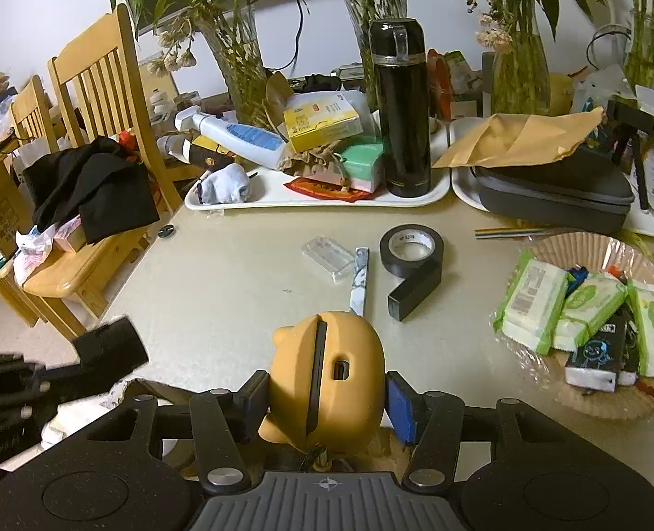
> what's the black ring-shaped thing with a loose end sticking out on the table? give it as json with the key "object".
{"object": "roll of tape"}
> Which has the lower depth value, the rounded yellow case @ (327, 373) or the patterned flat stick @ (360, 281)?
Should be the rounded yellow case.
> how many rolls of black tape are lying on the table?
there is one roll of black tape.
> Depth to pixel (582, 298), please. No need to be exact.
Its depth is about 26 cm.
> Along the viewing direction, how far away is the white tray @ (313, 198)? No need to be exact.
I'd say 49 cm.
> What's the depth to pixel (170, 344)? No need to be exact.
It's roughly 36 cm from the lens.
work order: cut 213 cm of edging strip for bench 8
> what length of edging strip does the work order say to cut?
it says to cut 213 cm of edging strip.
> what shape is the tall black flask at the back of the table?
it's a cylinder.
